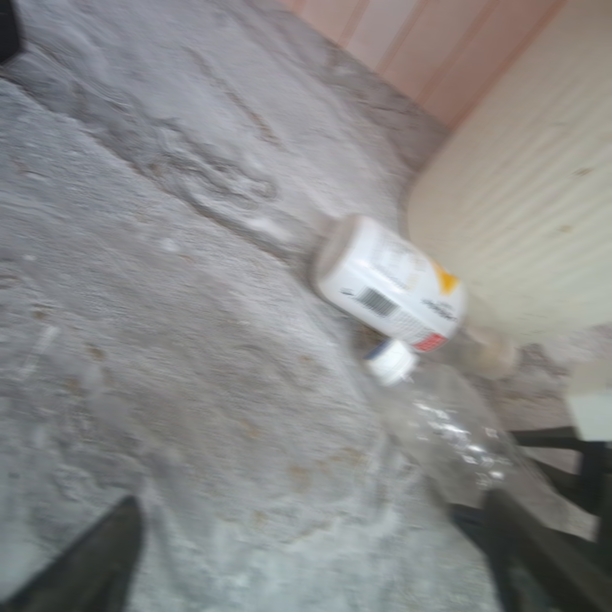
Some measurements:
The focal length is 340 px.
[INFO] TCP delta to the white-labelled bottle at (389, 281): 2 inches right, 0 inches up and 6 inches forward.
